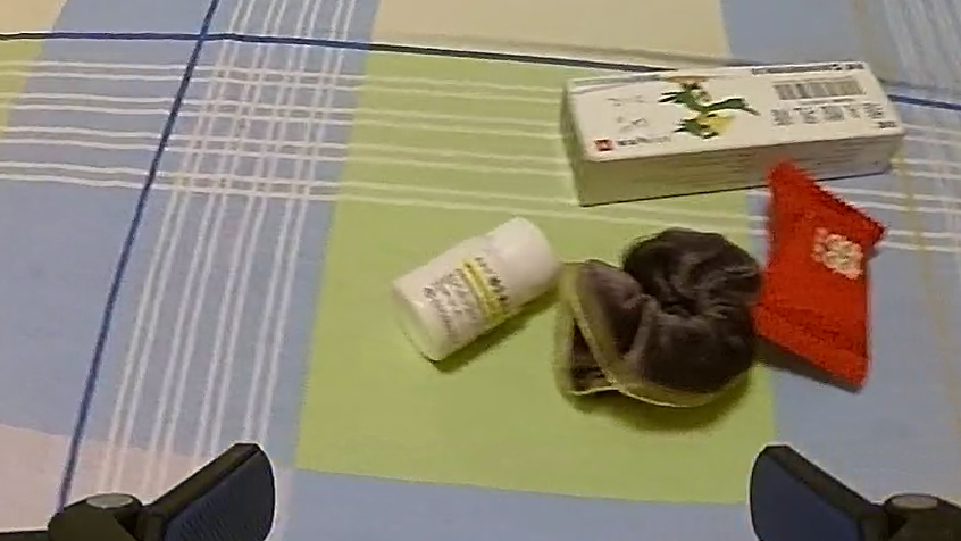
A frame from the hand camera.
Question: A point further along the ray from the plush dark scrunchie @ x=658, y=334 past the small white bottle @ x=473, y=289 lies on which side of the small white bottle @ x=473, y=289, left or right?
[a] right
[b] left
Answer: [b]

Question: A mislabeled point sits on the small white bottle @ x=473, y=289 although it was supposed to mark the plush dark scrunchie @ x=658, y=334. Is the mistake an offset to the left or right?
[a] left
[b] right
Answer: [a]

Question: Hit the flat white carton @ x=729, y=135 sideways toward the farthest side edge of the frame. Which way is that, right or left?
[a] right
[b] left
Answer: [b]

